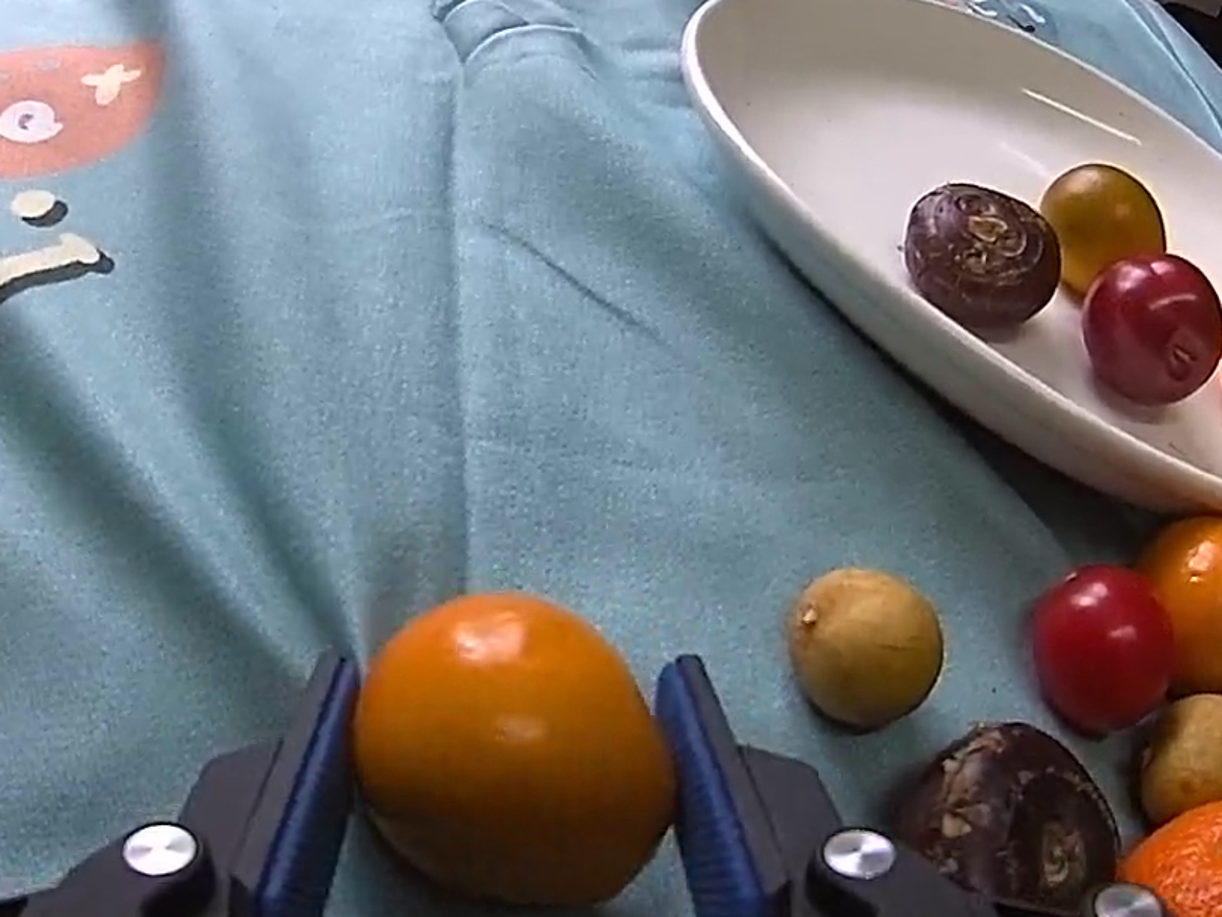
### I need the width of the orange tomato at [509, 747]. Roughly is fine.
0.04 metres.

### Give me the range from the camera to the white plate. Roughly is fine.
0.28 metres.

